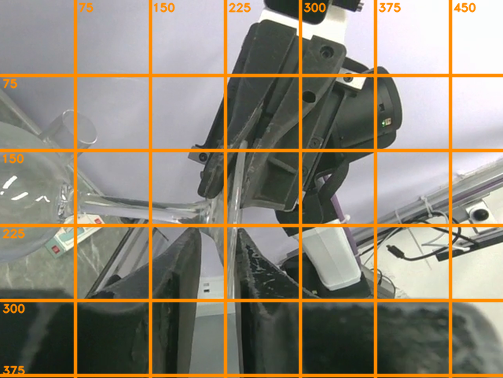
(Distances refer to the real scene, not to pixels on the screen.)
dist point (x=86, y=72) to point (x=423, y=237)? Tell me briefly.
approx 737 mm

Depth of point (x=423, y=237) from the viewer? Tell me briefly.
About 707 mm.

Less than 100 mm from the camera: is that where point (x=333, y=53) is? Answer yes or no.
No.

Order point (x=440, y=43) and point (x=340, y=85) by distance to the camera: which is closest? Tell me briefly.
Point (x=340, y=85) is closer to the camera.

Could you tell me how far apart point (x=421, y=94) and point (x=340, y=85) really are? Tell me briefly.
The distance is about 478 mm.

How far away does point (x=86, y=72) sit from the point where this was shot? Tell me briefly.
It's about 622 mm away.

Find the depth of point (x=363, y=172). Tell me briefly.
That's 696 mm.

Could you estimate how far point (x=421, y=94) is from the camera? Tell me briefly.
614 mm.

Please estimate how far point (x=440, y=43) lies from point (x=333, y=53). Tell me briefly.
approx 490 mm

